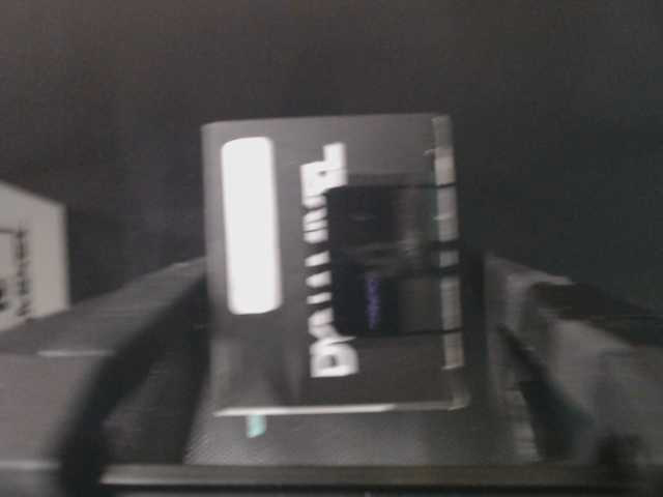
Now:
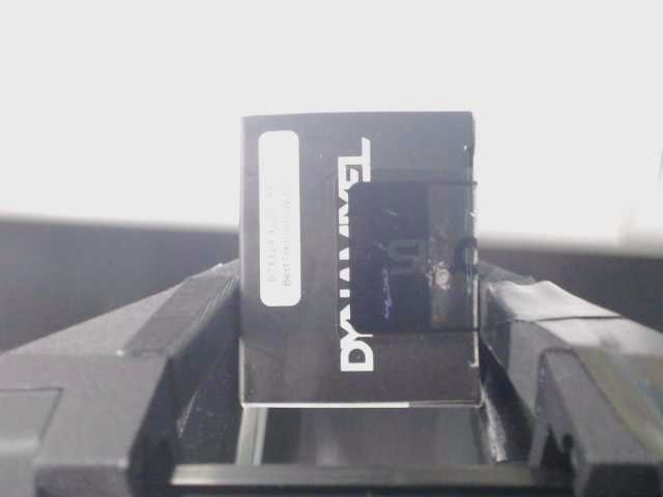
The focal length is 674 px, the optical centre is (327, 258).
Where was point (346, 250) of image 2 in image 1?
moved
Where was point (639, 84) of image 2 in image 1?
out of view
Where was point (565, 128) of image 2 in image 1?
out of view
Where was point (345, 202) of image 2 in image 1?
moved
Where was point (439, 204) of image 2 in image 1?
moved
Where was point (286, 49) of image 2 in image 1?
out of view
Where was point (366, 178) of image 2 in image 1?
moved
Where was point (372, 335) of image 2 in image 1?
moved
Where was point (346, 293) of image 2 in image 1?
moved
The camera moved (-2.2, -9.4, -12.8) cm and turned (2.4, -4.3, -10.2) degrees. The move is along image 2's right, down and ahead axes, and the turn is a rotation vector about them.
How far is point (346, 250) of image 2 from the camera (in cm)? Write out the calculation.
Match in image 1: it moved, so can't triangulate
Depth ~ 13.7 cm
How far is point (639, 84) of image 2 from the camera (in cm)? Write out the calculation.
Match in image 1: out of view, so can't triangulate
Depth ~ 22.6 cm
